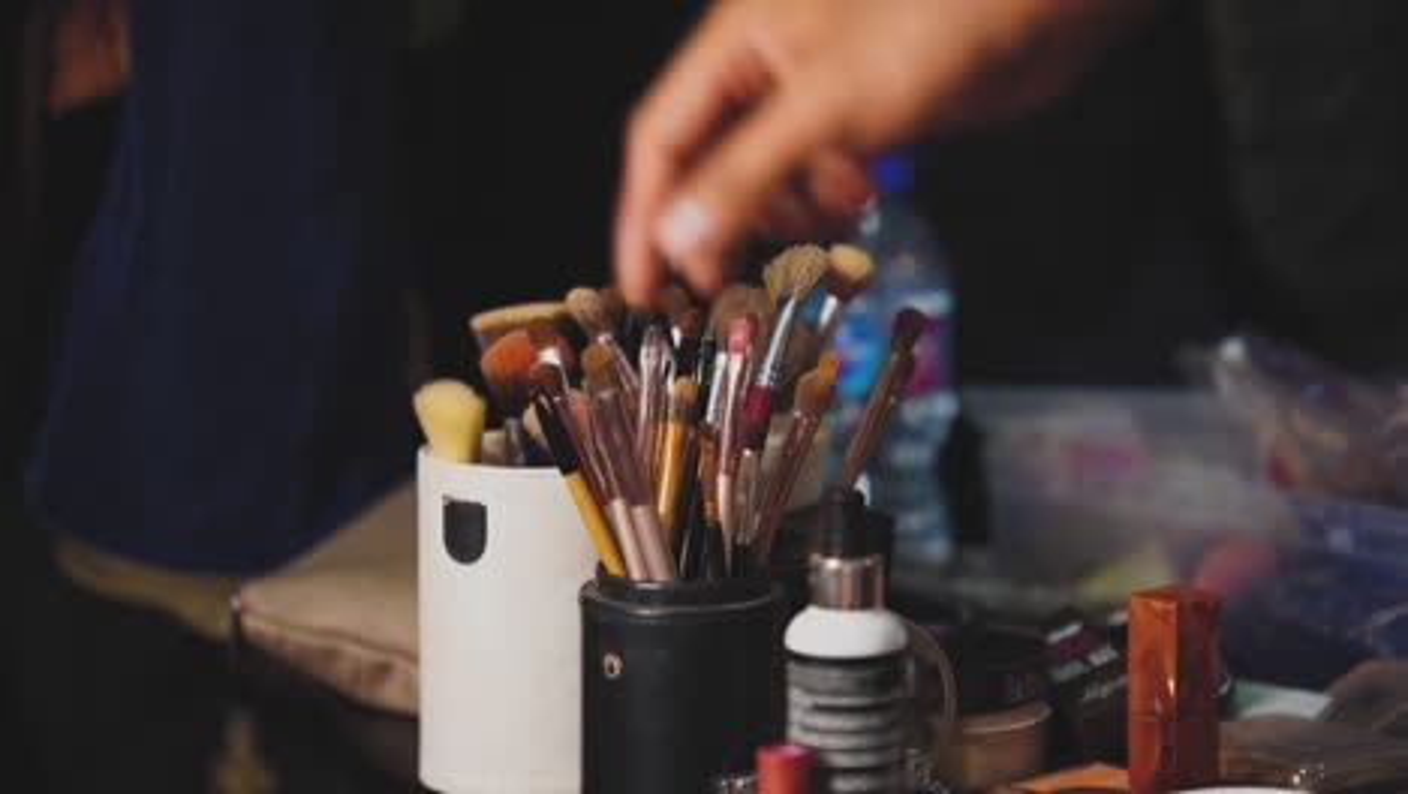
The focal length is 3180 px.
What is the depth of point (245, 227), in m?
1.452
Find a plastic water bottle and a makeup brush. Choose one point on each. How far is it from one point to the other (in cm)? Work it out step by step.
Plastic water bottle: pixel (931, 374), depth ≈ 173.4 cm
Makeup brush: pixel (768, 371), depth ≈ 106.6 cm
Difference in the image plane ≈ 10.2 cm
Depth difference = 173.4 - 106.6 = 66.8 cm
Straight-line distance = sqrt(difference in the image plane^2 + depth difference^2) = sqrt(10.2^2 + 66.8^2) = 67.6 cm
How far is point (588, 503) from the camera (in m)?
1.039
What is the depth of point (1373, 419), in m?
1.413
